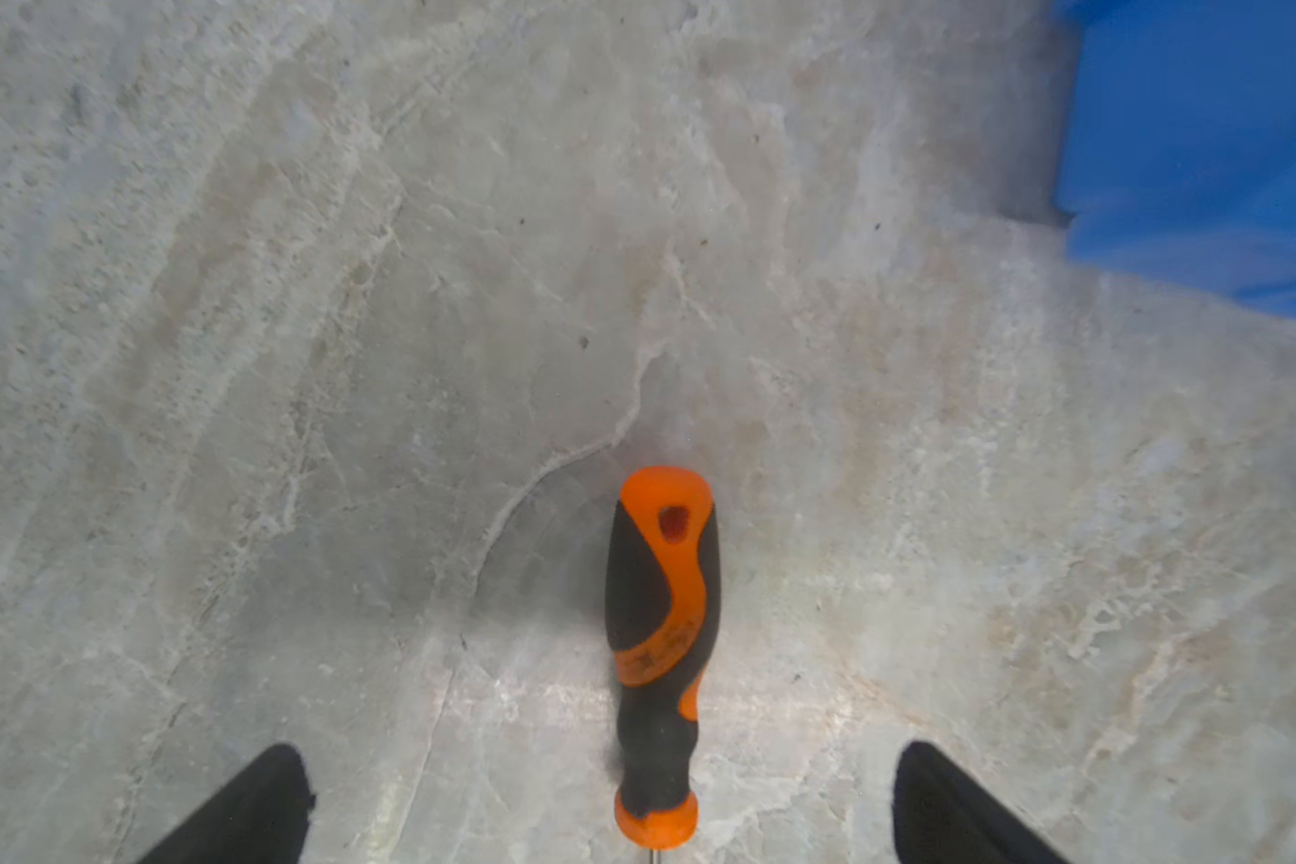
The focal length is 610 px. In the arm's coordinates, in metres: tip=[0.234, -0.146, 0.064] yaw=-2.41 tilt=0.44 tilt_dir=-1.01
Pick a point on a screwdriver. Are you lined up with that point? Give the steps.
Screwdriver: at (659, 587)
Going straight down, the gripper lands at: (578, 635)
Offset right in the picture ≈ 0.016 m
Offset up in the picture ≈ 0.018 m
Picture right, in the arm's axes = (cos(yaw), sin(yaw)) = (cos(-2.41), sin(-2.41)) = (-0.744, -0.668)
Picture up, in the arm's axes = (-sin(yaw), cos(yaw)) = (0.668, -0.744)
Move = offset right × picture right + offset up × picture up = 0.016 × (-0.744, -0.668) + 0.018 × (0.668, -0.744) = (0.000, -0.024) m
New position = tip + move = (0.234, -0.146) + (0.000, -0.024) = (0.234, -0.170) m
Length of the move = √(0.000² + (-0.024)²) = 0.024 m
Lined up (within 0.02 m)? 0.024 ≥ 0.02, so no
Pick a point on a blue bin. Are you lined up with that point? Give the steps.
Blue bin: at (1272, 171)
Going straight down, the gripper lands at: (578, 635)
Offset right in the picture ≈ 0.103 m
Offset up in the picture ≈ 0.086 m
Picture right, in the arm's axes = (cos(yaw), sin(yaw)) = (cos(-2.41), sin(-2.41)) = (-0.744, -0.668)
Picture up, in the arm's axes = (-sin(yaw), cos(yaw)) = (0.668, -0.744)
Move = offset right × picture right + offset up × picture up = 0.103 × (-0.744, -0.668) + 0.086 × (0.668, -0.744) = (-0.019, -0.133) m
New position = tip + move = (0.234, -0.146) + (-0.019, -0.133) = (0.215, -0.279) m
Length of the move = √((-0.019)² + (-0.133)²) = 0.134 m
Lined up (within 0.02 m)? 0.134 ≥ 0.02, so no
